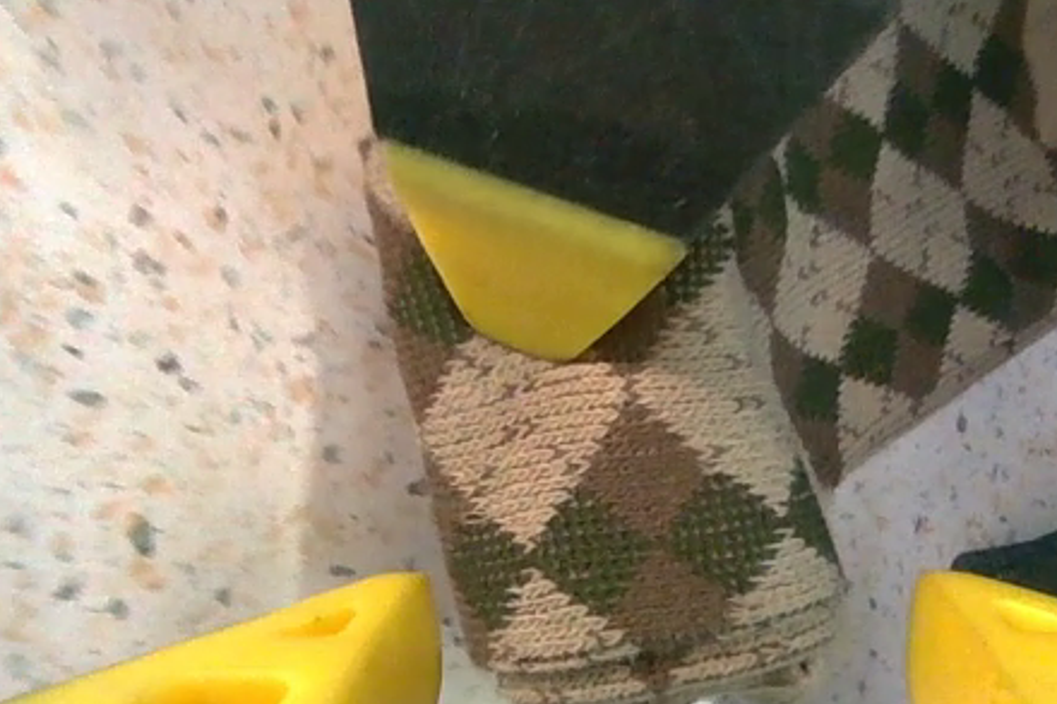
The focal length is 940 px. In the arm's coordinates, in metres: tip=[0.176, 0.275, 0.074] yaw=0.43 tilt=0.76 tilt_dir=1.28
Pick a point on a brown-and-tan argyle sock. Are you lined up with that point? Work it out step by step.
Brown-and-tan argyle sock: at (743, 376)
Spot straight below the gripper: (561, 572)
Error right in the picture ≈ 0.025 m
Error up in the picture ≈ 0.024 m
Picture right, in the arm's axes = (cos(yaw), sin(yaw)) = (cos(0.43), sin(0.43)) = (0.909, 0.417)
Picture up, in the arm's axes = (-sin(yaw), cos(yaw)) = (-0.417, 0.909)
Move = error right × picture right + error up × picture up = 0.025 × (0.909, 0.417) + 0.024 × (-0.417, 0.909) = (0.013, 0.032) m
Target = tip + move = (0.176, 0.275) + (0.013, 0.032) = (0.189, 0.307) m
Distance to move = √(0.013² + 0.032²) = 0.035 m
Lined up (within 0.02 m)? 0.035 ≥ 0.02, so no
